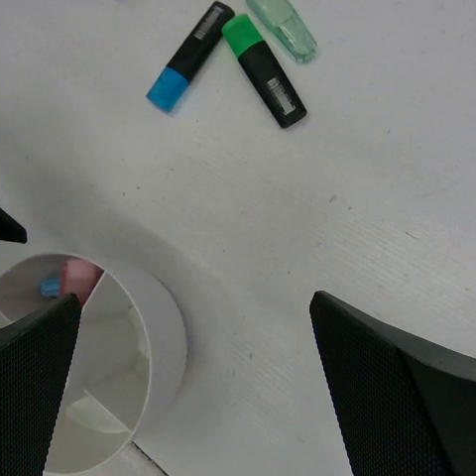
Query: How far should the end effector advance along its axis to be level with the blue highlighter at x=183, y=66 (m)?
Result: 0.256 meters
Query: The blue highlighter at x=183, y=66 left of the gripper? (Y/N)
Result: Y
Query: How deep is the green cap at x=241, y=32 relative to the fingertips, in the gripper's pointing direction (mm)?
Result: 265 millimeters
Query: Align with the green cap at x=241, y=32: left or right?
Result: right
